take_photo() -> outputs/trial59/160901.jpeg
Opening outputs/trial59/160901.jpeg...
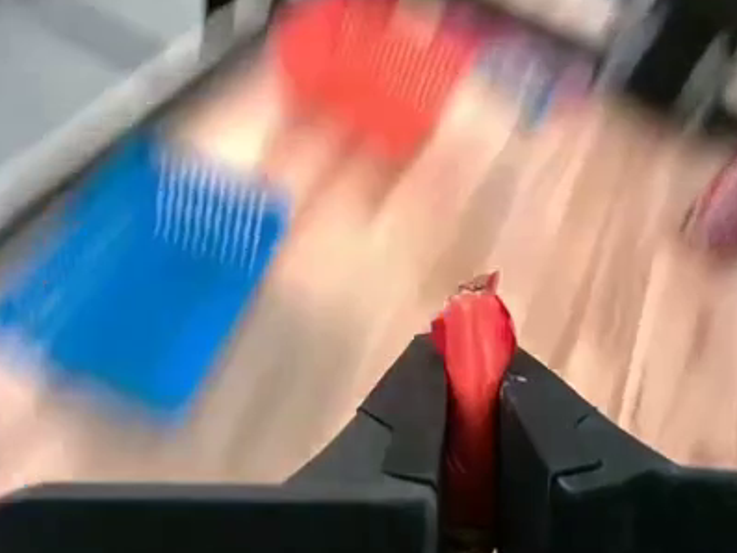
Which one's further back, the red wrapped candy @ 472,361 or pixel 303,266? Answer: pixel 303,266
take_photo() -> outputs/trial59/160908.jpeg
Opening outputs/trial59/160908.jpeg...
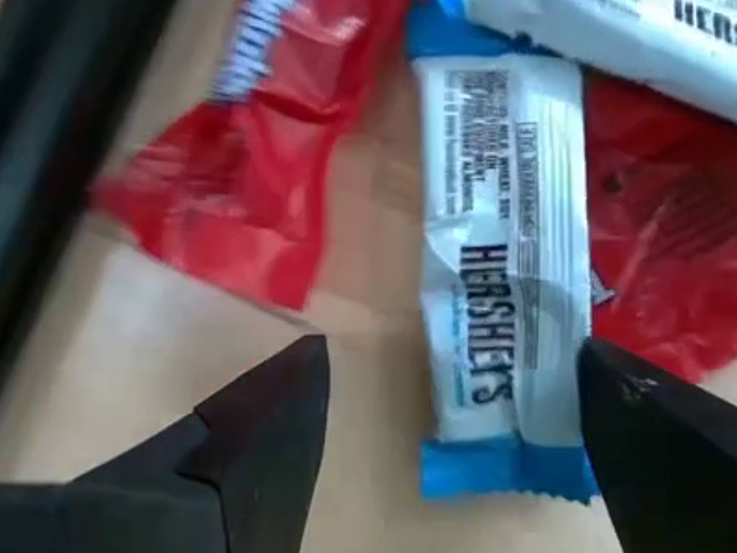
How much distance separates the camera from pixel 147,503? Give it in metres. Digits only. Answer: 0.048
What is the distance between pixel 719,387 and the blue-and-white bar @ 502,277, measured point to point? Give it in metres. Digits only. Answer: 0.055
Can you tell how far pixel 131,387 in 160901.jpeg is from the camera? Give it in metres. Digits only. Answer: 0.367
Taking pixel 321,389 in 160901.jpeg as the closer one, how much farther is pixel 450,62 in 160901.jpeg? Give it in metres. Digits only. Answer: 0.140
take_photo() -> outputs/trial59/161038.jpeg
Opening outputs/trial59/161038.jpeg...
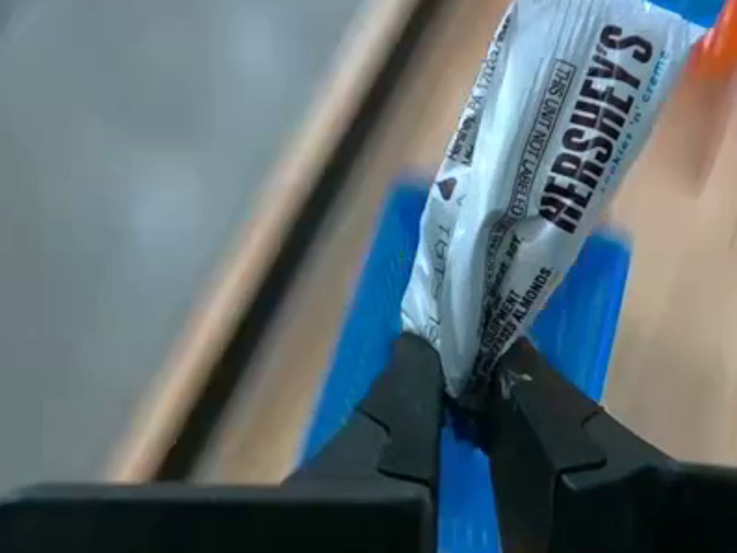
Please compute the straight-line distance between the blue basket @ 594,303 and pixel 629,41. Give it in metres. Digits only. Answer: 0.209
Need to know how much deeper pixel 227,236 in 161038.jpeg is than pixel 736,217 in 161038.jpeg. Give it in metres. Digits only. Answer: 0.990
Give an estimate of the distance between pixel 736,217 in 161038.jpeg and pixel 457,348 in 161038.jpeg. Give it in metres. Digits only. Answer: 0.304
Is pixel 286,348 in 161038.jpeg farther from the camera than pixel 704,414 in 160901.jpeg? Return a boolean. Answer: false
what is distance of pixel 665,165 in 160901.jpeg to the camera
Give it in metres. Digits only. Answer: 0.602
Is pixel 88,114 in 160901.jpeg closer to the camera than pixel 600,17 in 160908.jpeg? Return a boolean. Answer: false
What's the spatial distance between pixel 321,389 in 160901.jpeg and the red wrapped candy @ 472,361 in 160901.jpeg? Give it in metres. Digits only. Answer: 0.311
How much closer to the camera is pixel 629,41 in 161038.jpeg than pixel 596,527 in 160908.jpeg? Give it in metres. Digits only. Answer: 0.036
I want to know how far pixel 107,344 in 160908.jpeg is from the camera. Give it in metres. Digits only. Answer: 0.124
